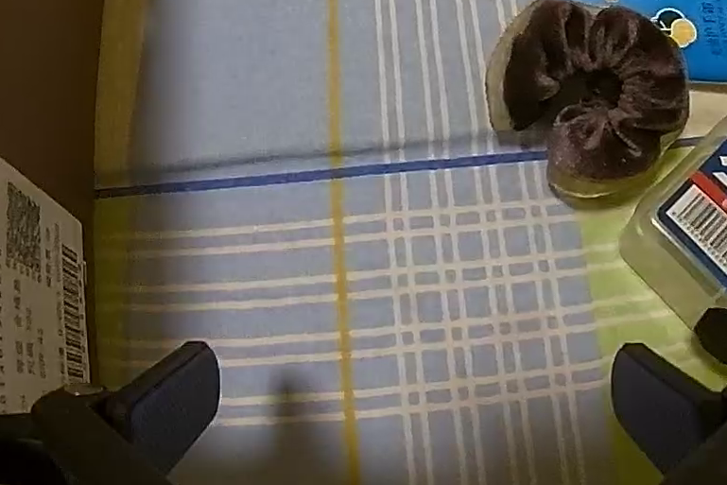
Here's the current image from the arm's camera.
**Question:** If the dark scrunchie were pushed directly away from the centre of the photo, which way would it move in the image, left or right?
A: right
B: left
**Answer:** A

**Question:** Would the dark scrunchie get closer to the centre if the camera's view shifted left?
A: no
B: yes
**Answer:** A

